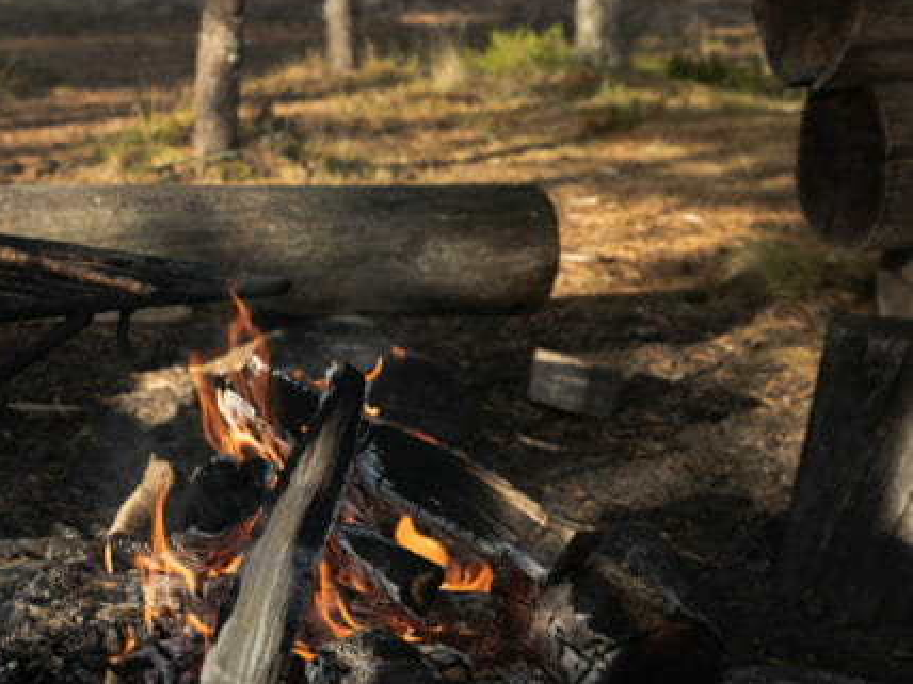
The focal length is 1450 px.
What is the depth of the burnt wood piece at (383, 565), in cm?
319.9
